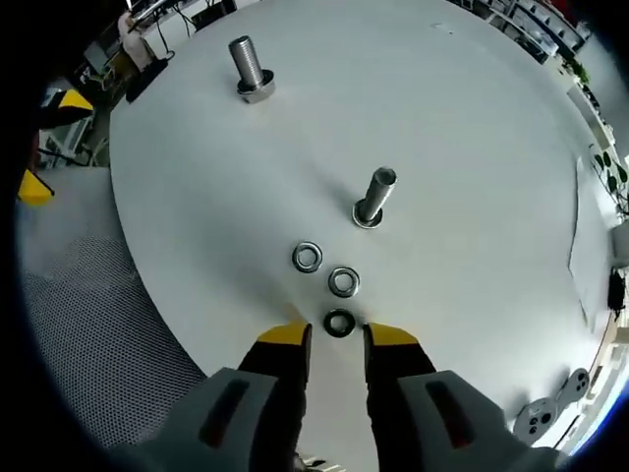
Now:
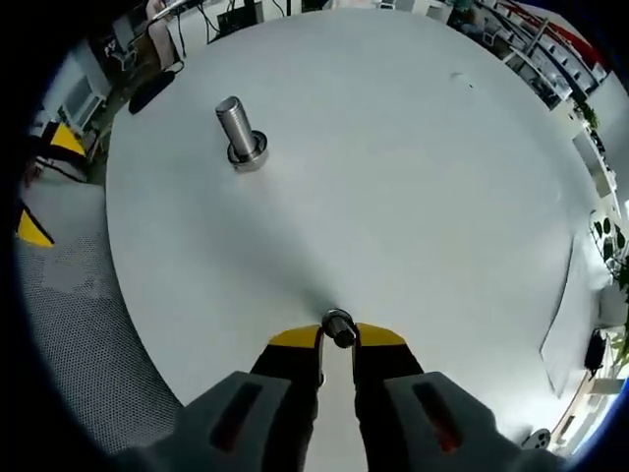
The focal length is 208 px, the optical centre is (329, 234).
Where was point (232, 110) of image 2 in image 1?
[242, 43]
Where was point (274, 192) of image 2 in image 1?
[284, 112]
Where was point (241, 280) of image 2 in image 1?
[257, 189]
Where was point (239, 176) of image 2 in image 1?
[249, 107]
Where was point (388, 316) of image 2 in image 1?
[415, 204]
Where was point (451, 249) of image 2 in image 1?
[460, 147]
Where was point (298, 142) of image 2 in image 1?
[300, 76]
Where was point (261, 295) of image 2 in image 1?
[280, 198]
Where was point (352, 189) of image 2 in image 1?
[357, 102]
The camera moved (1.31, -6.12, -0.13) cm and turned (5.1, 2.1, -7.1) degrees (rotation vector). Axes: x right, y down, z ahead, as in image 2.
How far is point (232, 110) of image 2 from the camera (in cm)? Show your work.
In image 1: (242, 43)
Lens distortion: too large to triangulate
Depth by eye ≈ 10.7 cm
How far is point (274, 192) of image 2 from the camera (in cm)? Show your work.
In image 1: (284, 112)
Lens distortion: too large to triangulate
Depth by eye ≈ 16.3 cm
